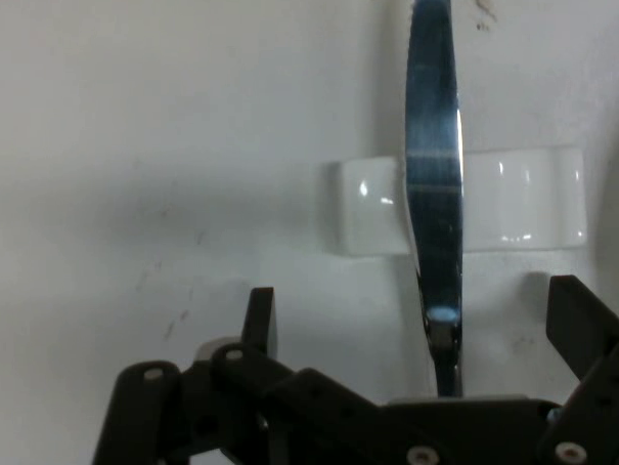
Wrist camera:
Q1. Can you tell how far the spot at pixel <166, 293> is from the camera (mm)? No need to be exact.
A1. The spot at pixel <166, 293> appears at a camera distance of 216 mm.

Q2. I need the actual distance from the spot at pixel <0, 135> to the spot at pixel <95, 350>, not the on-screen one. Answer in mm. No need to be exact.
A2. The 3D distance between the spot at pixel <0, 135> and the spot at pixel <95, 350> comes to 84 mm.

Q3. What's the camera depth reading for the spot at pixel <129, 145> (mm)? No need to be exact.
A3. The camera is separated from the spot at pixel <129, 145> by 217 mm.

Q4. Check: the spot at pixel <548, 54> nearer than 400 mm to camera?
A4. yes

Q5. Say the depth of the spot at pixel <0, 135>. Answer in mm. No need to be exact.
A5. By my estimate, the spot at pixel <0, 135> is 222 mm from the camera.

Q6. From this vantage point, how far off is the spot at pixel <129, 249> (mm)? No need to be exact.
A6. Measured from the camera, the spot at pixel <129, 249> is 217 mm away.

